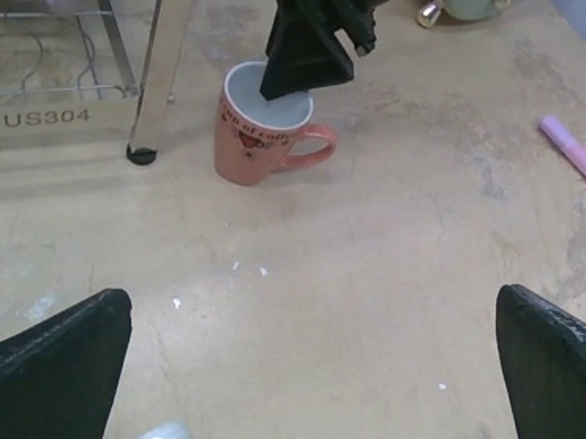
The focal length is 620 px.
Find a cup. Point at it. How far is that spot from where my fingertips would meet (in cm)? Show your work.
Where the fingertips would meet: at (312, 300), depth ≈ 14.8 cm
Cup: at (259, 131), depth ≈ 44.5 cm
Forward = object depth - fingertip depth = 44.5 - 14.8 = 29.7 cm
Right of the fingertips ≈ -5.4 cm
Down from the fingertips ≈ -7.2 cm
Distance = √(forward² + right² + down²) = √(29.7² + (-5.4)² + (-7.2)²) = 31.0 cm
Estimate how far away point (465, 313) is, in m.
0.527
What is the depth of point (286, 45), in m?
0.432
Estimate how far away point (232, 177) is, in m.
0.504
